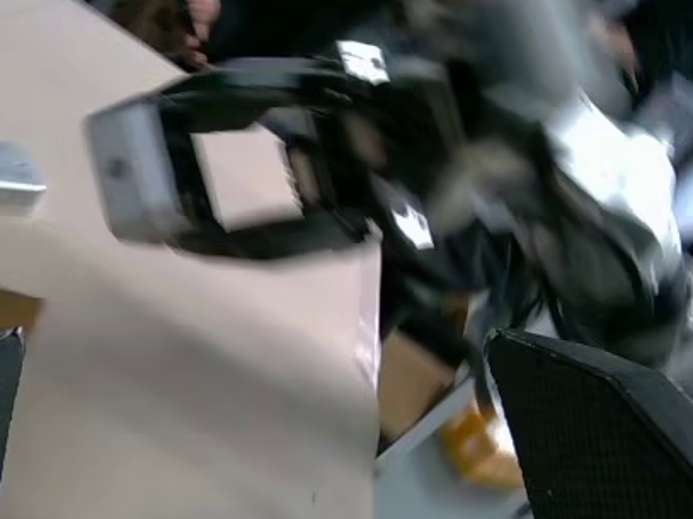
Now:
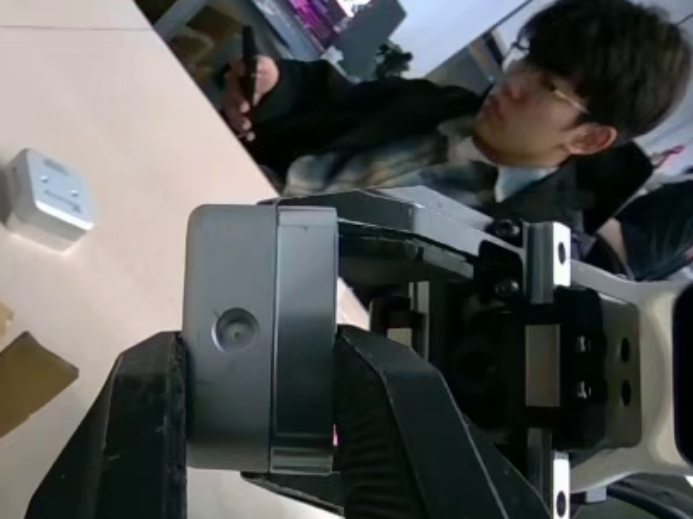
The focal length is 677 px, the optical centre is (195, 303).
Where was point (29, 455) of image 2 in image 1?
[37, 389]
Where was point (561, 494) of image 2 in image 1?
[418, 244]
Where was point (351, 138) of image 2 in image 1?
[307, 35]
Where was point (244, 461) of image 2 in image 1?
moved
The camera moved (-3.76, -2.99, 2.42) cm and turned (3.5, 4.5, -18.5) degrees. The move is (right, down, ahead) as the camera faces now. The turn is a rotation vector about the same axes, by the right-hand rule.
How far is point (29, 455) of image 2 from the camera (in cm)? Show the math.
Match in image 1: (37, 389)
Lens distortion: small
Without the rotation = (37, 389) rotated by (-3.5, -4.5, 18.5) degrees = (-47, 368)
Disparity in y = 368 - 455 = -87 px
Pixels from centre = 368 - 303 = 65 px
Depth = (focal length * move down - pixels from centre * move ahead) / disparity = (677 * (-2.99) - 65 * 2.42) / (-87) = (-2024.23 - 157.3) / (-87) = -2181.53 / (-87) = 25.1 cm
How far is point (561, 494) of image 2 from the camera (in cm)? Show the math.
Match in image 1: (418, 244)
Lens distortion: small
Without the rotation = (418, 244) rotated by (-3.5, -4.5, 18.5) degrees = (362, 349)
Disparity in x = 362 - 561 = -199 px
Pixels from centre = 362 - 195 = 167 px
Depth = (focal length * move right - pixels from centre * move ahead) / disparity = (677 * (-3.76) - 167 * 2.42) / (-199) = (-2545.52 - 404.14) / (-199) = -2949.66 / (-199) = 14.8 cm
